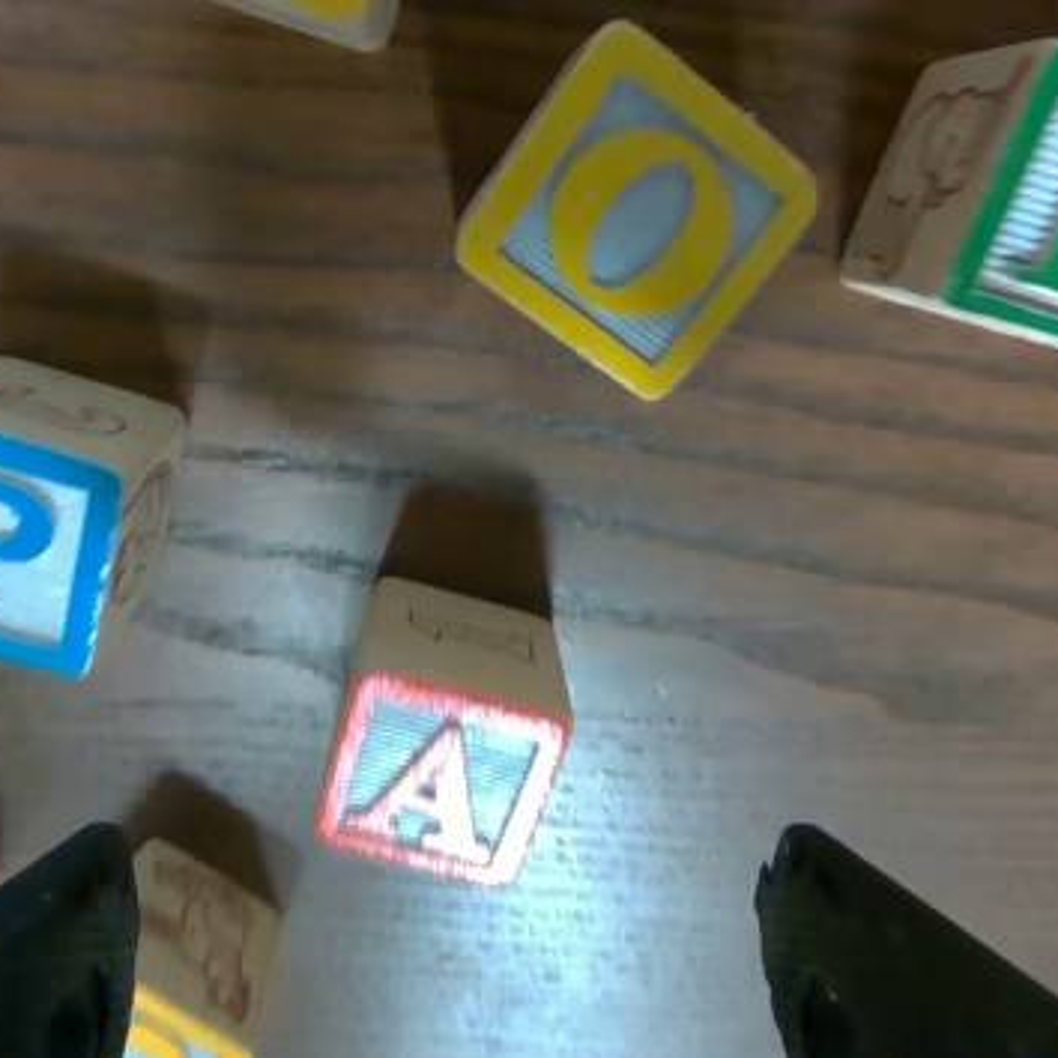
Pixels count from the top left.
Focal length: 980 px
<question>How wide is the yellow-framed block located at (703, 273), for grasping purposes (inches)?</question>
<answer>approximately 1.2 in</answer>
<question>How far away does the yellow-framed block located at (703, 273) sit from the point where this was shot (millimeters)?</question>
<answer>approximately 107 mm</answer>
